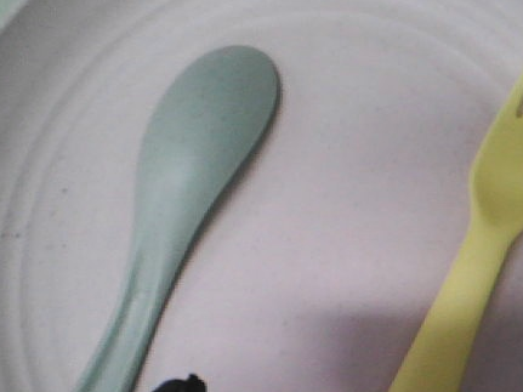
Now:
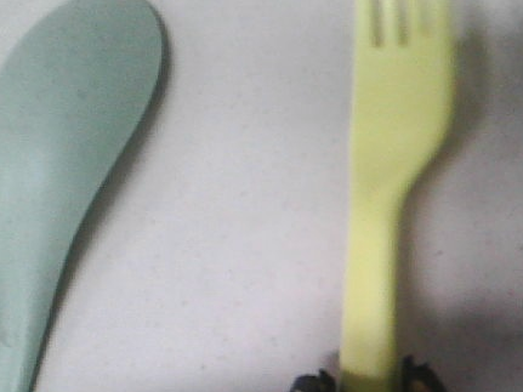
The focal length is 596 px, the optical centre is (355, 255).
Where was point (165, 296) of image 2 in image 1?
[260, 271]
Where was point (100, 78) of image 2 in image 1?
[237, 107]
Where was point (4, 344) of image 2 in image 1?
[139, 294]
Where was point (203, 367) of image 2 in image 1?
[283, 326]
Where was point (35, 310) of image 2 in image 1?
[167, 270]
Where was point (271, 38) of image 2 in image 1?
[360, 89]
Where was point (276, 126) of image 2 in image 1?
[356, 153]
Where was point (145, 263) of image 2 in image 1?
[248, 245]
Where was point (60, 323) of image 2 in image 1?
[180, 283]
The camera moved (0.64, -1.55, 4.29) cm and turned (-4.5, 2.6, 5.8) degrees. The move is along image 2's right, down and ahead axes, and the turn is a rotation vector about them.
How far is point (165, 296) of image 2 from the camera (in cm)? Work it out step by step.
Same point in image 1: (260, 271)
Lens distortion: small
With the camera's turn undone = (260, 271) rotated by (4.5, -2.6, -5.8) degrees = (232, 235)
Shift in x = 232 - 165 = 67 px
Pixels from centre = 232 - 355 = -123 px
Depth = (focal length * move right - pixels from centre * move ahead) / shift = (596 * 0.64 - (-123) * 4.29) / 67 = (381.44 - (-527.67)) / 67 = 909.11 / 67 = 13.6 cm
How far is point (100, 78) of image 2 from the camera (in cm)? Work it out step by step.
Same point in image 1: (237, 107)
Lens distortion: small
With the camera's turn undone = (237, 107) rotated by (4.5, -2.6, -5.8) degrees = (188, 69)
Shift in x = 188 - 100 = 88 px
Pixels from centre = 188 - 355 = -167 px
Depth = (focal length * move right - pixels from centre * move ahead) / shift = (596 * 0.64 - (-167) * 4.29) / 88 = (381.44 - (-716.43)) / 88 = 1097.87 / 88 = 12.5 cm
